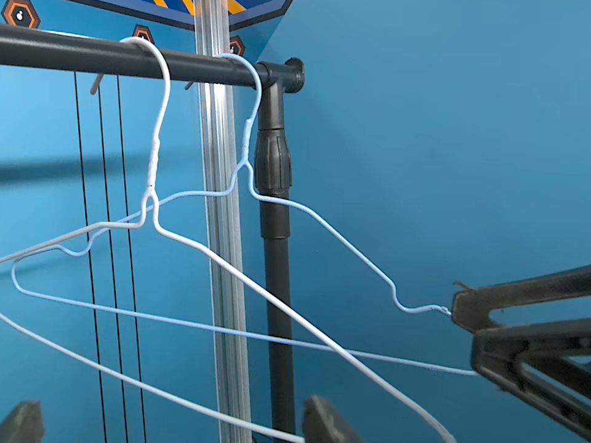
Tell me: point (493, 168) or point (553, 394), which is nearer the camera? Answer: Point (553, 394).
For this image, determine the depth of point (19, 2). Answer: 15.3 inches.
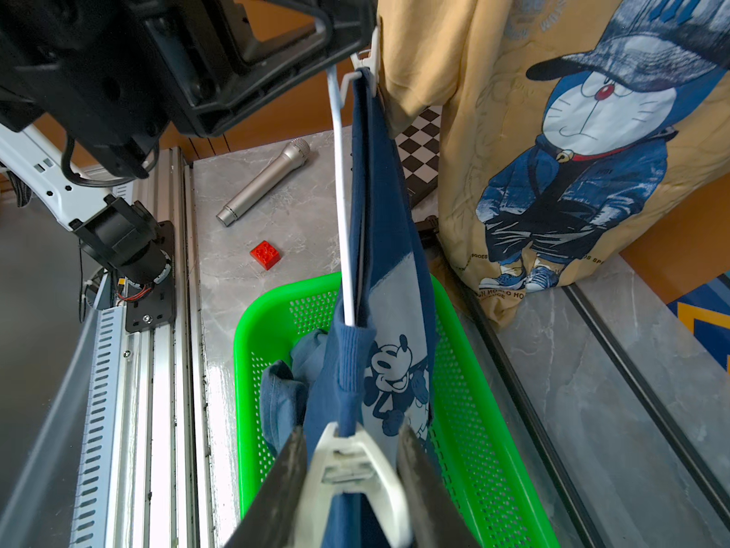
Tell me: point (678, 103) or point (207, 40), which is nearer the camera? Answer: Point (207, 40).
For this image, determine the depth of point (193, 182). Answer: 24.4 inches.
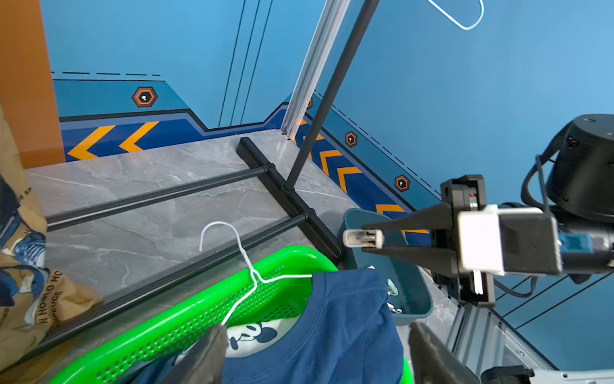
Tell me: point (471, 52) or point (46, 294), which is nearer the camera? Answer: Point (46, 294).
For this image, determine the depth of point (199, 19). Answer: 20.9 inches.
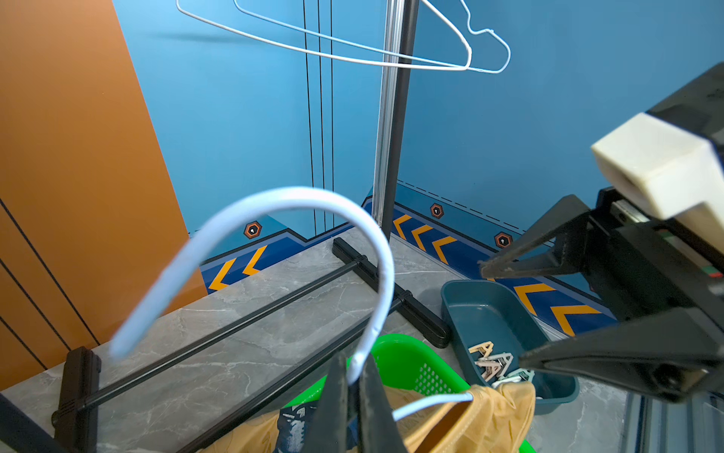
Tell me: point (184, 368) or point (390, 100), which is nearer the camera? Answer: Point (184, 368).
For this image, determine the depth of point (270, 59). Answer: 20.8 inches.
